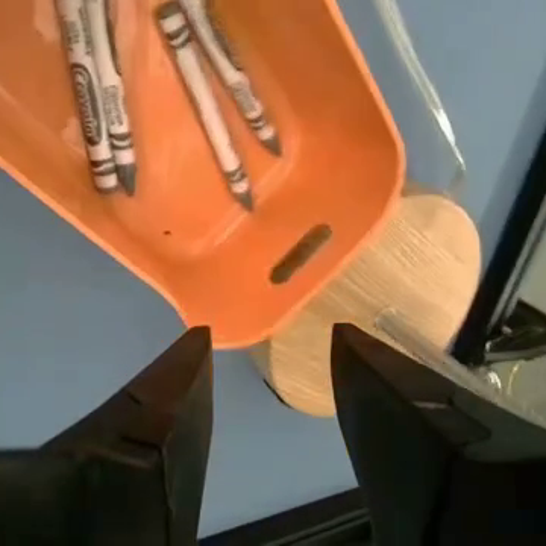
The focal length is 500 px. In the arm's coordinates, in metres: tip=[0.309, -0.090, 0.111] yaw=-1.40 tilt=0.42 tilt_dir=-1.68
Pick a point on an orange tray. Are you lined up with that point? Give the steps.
Orange tray: at (149, 137)
Spot straight below the gripper: (140, 199)
Offset right in the picture: about 0.005 m
Offset up in the picture: about 0.025 m
Picture right, in the arm's axes = (cos(yaw), sin(yaw)) = (cos(-1.40), sin(-1.40)) = (0.170, -0.985)
Picture up, in the arm's axes = (-sin(yaw), cos(yaw)) = (0.985, 0.170)
Move = offset right * picture right + offset up * picture up = 0.005 * (0.170, -0.985) + 0.025 * (0.985, 0.170) = (0.025, -0.001) m
Target = tip + move = (0.309, -0.090) + (0.025, -0.001) = (0.334, -0.091) m
Distance to move = sqrt(0.025^2 + (-0.001)^2) = 0.025 m
Lined up (within 0.02 m)? 0.025 >= 0.02, so no
